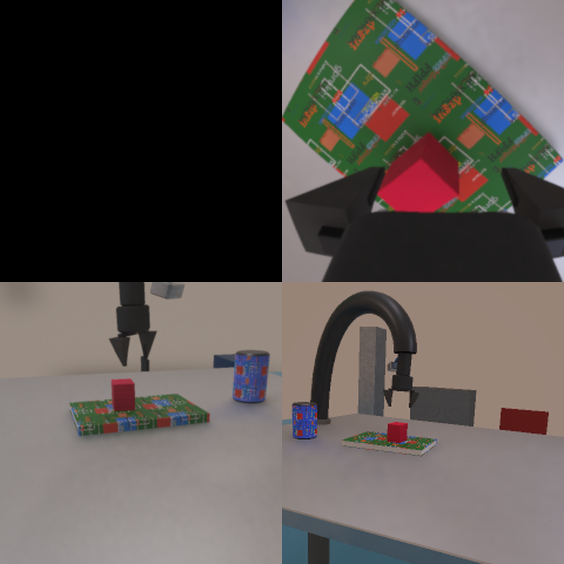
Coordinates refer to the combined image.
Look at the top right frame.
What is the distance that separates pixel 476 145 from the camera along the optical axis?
0.221 metres

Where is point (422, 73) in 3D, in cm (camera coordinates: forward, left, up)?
(20.3, 0.1, 5.6)

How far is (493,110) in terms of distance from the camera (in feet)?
0.678

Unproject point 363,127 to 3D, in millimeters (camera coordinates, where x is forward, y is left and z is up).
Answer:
(229, 56, 12)

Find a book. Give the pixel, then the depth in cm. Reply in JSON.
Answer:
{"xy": [409, 98], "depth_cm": 21.3}

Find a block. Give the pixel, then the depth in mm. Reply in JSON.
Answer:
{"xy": [421, 177], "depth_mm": 180}

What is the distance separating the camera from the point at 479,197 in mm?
243

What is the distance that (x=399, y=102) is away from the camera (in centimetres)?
21.5

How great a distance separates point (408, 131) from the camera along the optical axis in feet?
0.738

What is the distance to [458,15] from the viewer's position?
7.65 inches

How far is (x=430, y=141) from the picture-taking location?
0.685 feet

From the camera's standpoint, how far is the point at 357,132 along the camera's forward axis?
0.763ft
